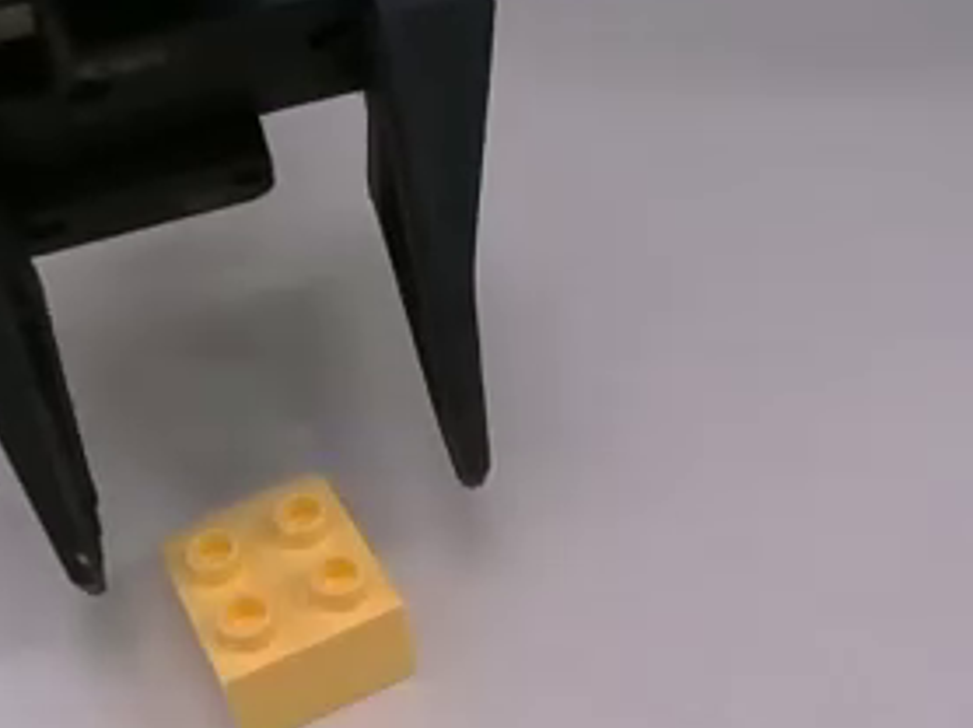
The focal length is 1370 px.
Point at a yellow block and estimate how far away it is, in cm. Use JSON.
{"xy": [295, 607], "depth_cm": 22.6}
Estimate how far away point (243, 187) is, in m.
0.252
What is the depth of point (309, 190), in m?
0.339
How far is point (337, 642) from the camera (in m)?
0.223
